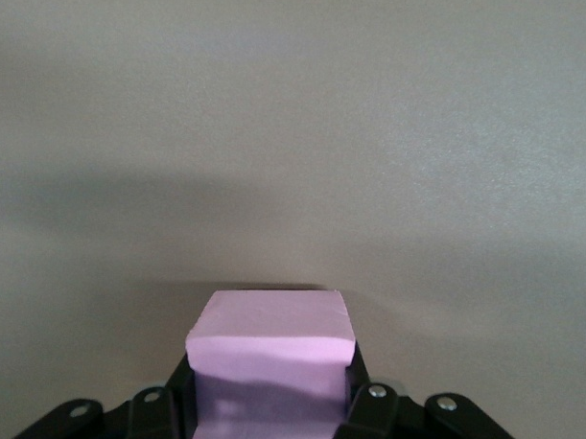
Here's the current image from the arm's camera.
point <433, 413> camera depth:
10.2 cm
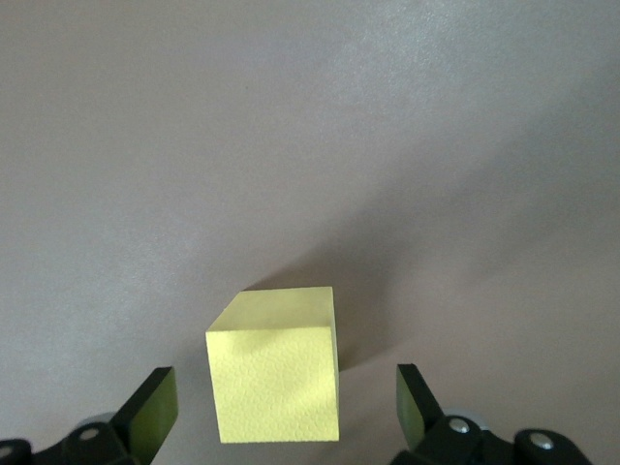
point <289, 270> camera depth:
23.2 cm
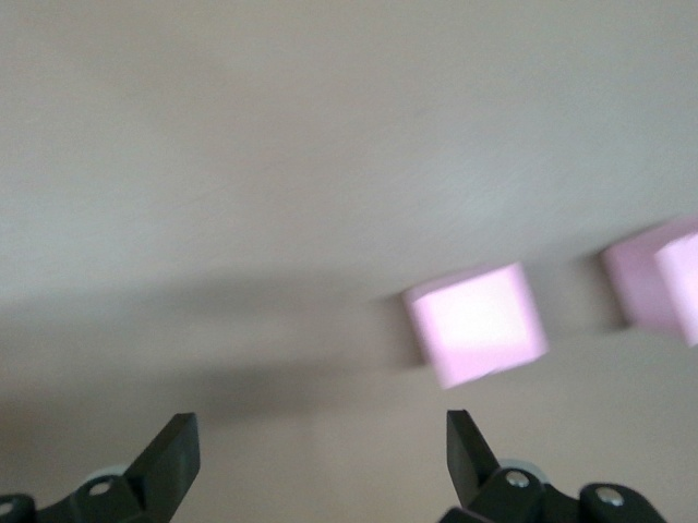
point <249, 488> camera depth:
32.7 cm
